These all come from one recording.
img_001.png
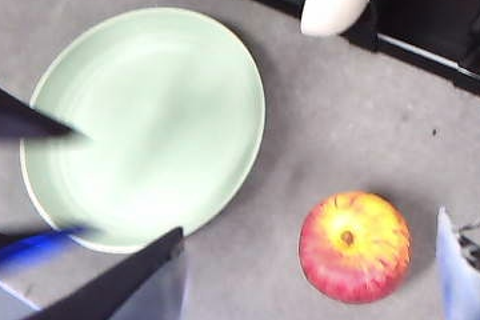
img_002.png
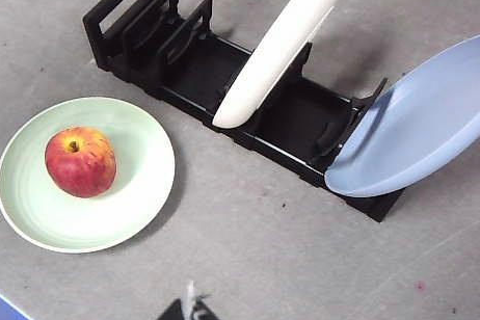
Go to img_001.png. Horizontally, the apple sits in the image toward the right.
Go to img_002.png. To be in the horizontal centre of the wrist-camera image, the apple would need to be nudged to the right.
